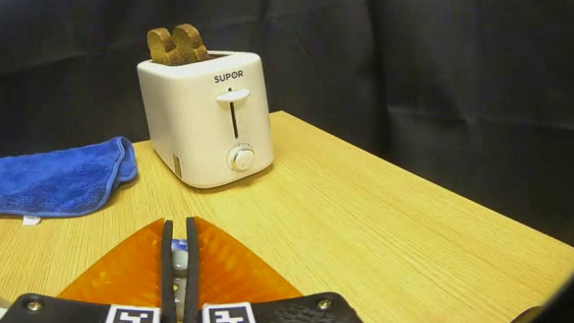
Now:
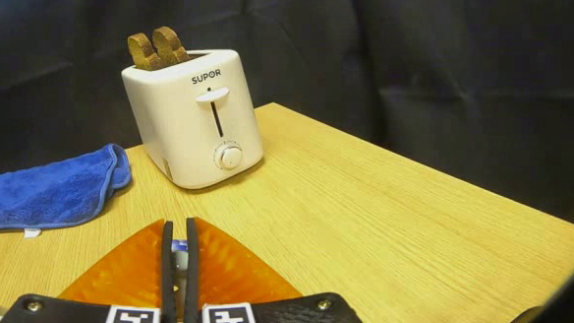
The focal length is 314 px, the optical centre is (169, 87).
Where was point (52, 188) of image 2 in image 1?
[56, 176]
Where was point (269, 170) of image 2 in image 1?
[278, 176]
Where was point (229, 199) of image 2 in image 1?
[237, 201]
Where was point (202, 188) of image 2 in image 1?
[212, 188]
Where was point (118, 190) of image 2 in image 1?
[123, 184]
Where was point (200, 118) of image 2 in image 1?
[218, 118]
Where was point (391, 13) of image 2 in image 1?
[408, 32]
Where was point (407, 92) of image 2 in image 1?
[414, 110]
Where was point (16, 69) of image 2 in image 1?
[29, 53]
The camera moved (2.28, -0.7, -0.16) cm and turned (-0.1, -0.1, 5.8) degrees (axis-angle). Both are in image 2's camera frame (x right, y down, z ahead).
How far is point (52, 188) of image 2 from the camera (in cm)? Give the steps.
Match in image 1: (56, 176)
Lens distortion: too large to triangulate
Depth ≈ 38.6 cm
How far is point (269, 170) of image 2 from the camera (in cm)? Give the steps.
Match in image 1: (278, 176)
Lens distortion: too large to triangulate
Depth ≈ 35.5 cm
